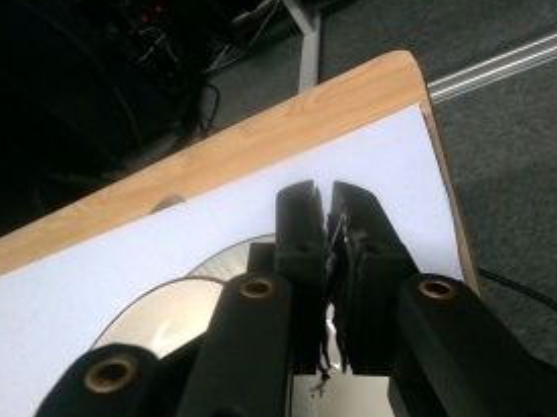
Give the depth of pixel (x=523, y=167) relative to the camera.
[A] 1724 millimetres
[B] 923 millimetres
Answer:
B
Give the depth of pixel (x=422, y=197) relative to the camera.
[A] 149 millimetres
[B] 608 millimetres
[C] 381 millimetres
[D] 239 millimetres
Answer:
D
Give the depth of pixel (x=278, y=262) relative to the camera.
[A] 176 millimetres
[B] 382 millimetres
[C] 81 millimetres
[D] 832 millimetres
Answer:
C
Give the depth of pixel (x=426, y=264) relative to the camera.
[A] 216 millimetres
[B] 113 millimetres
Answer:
A
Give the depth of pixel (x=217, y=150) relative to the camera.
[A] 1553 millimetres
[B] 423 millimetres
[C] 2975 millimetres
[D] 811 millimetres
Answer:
B
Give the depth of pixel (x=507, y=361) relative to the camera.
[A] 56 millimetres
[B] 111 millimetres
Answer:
A
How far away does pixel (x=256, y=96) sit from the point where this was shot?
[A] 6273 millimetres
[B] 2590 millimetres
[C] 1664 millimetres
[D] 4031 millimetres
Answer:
C
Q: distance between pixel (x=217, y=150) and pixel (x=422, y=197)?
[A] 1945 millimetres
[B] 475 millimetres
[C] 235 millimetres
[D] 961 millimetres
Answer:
C
